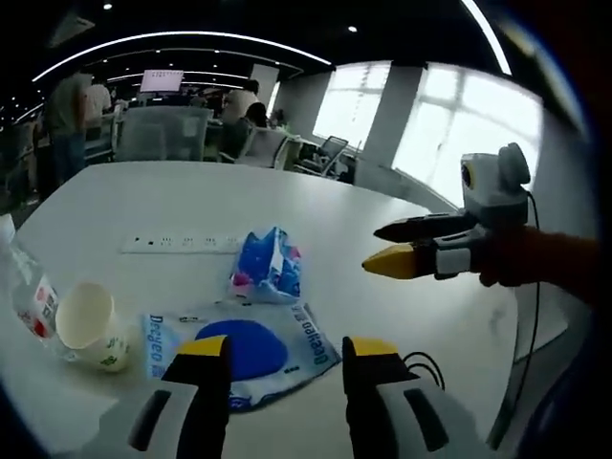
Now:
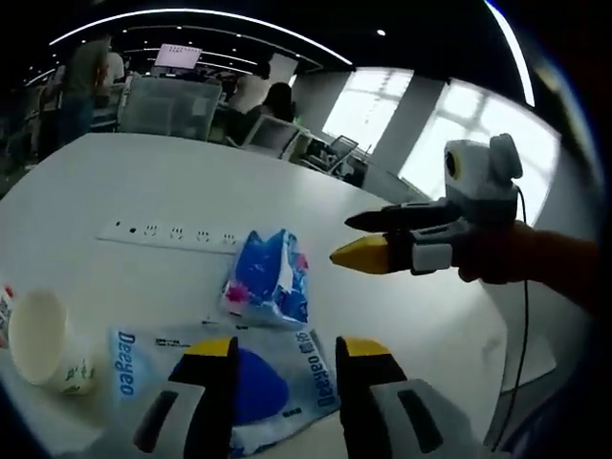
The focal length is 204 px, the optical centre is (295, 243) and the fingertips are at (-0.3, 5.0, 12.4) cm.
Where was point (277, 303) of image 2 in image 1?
[273, 283]
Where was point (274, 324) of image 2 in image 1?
[273, 302]
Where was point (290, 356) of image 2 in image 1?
[286, 323]
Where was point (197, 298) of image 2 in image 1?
[209, 288]
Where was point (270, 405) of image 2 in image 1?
[271, 363]
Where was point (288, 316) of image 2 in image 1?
[282, 291]
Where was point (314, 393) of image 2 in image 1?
[309, 353]
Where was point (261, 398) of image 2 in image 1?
[263, 358]
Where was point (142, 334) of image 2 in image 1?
[168, 315]
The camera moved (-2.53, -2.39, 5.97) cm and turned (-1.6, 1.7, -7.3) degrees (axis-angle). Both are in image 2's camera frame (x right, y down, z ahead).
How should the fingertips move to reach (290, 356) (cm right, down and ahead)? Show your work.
Match in image 1: (286, 323)
Lens distortion: too large to triangulate
Depth by eye ≈ 18.8 cm
Right of the camera ≈ -0.6 cm
Down from the camera ≈ 11.7 cm
Offset = (right, down, depth) − fingertips = (-0.6, 11.7, 18.8) − (-0.3, 5.0, 12.4) = (-0.3, 6.7, 6.4) cm
Between the fingers? no
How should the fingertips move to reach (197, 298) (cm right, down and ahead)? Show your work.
Match in image 1: (209, 288)
Lens distortion: too large to triangulate
Depth by eye ≈ 21.2 cm
Right of the camera ≈ -11.5 cm
Down from the camera ≈ 6.4 cm
Offset = (right, down, depth) − fingertips = (-11.5, 6.4, 21.2) − (-0.3, 5.0, 12.4) = (-11.2, 1.4, 8.8) cm
Between the fingers? no
